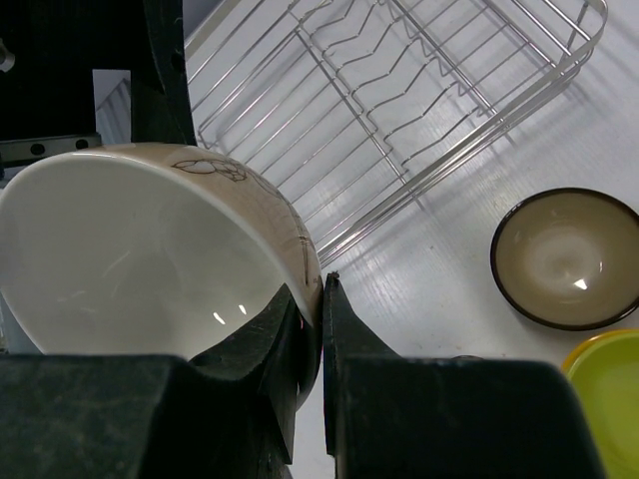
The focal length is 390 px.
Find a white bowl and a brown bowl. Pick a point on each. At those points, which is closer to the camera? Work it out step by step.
White bowl: pixel (143, 248), depth ≈ 16.0 cm
Brown bowl: pixel (564, 248), depth ≈ 35.1 cm
Compare the depths: 16.0 < 35.1
Answer: white bowl
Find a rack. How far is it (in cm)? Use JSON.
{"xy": [355, 102], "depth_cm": 47.4}
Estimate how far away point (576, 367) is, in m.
0.275
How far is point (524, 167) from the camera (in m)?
0.382
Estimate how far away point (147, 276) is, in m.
0.164
